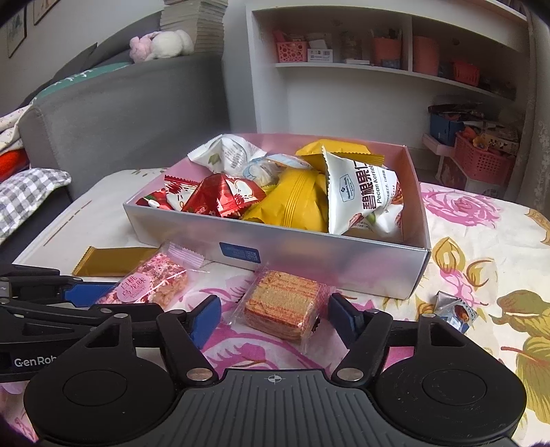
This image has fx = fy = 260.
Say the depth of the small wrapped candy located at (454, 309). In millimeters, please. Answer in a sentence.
The small wrapped candy located at (454, 309) has a depth from the camera of 127 mm.
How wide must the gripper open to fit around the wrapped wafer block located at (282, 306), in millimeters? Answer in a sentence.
The width across the wrapped wafer block located at (282, 306) works out to 41 mm.
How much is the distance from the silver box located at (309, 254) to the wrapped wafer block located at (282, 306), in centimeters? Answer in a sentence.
A straight line from the silver box located at (309, 254) to the wrapped wafer block located at (282, 306) would be 3.9 cm long.
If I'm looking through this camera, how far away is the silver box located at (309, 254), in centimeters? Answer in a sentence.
The range from the camera to the silver box located at (309, 254) is 16.1 cm.
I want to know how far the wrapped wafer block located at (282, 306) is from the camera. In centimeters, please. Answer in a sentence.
The camera is separated from the wrapped wafer block located at (282, 306) by 14.1 cm.
